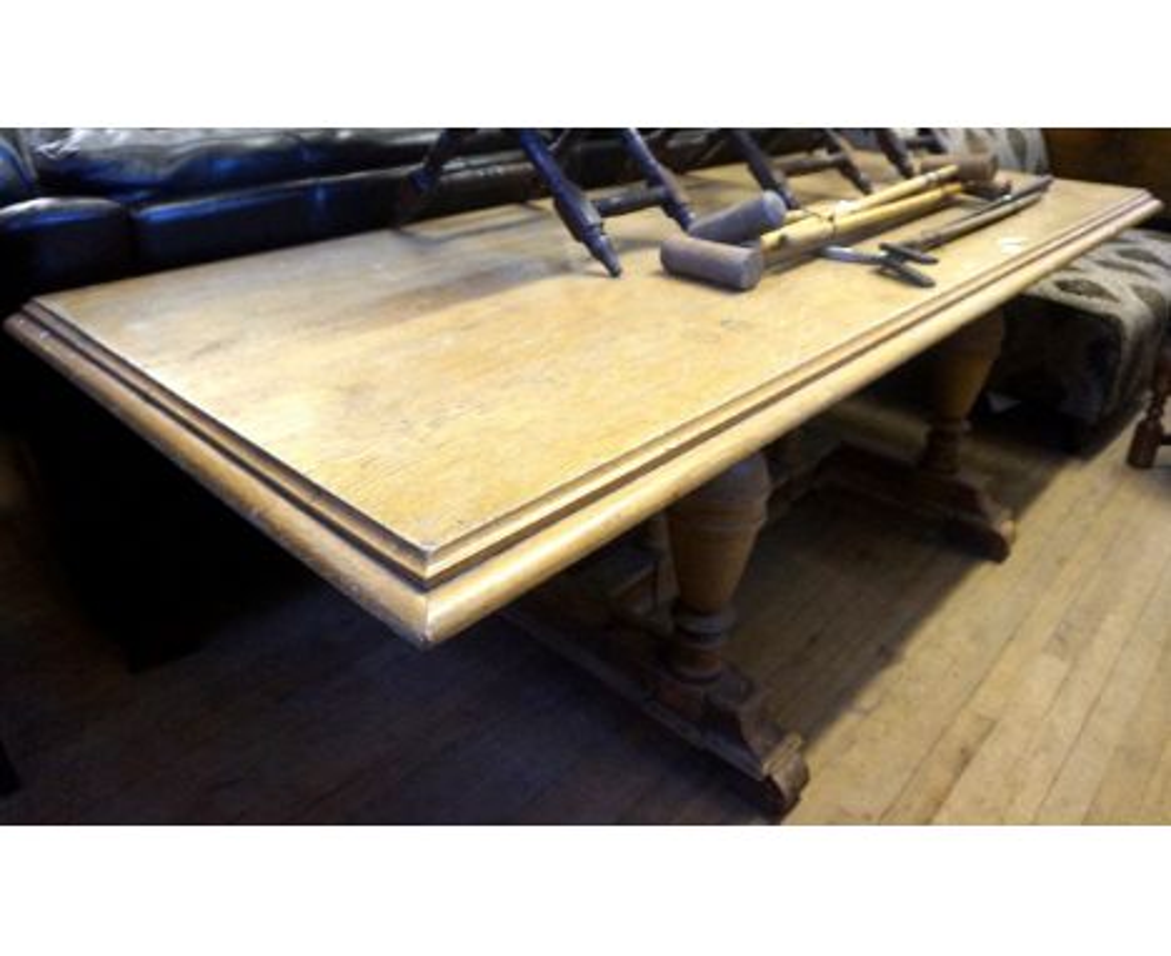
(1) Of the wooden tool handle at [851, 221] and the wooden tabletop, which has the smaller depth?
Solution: The wooden tabletop.
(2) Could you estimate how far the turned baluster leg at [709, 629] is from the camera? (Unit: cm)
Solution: 271 cm.
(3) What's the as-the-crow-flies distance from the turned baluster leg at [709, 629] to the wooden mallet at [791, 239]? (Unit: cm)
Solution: 85 cm.
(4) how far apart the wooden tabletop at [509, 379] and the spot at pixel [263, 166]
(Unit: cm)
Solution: 102 cm.
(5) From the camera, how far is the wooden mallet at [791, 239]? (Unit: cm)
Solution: 267 cm.
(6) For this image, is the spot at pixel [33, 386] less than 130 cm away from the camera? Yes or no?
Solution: No.
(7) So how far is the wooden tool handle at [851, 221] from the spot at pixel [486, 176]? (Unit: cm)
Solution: 90 cm.
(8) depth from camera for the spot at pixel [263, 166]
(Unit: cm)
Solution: 278 cm.
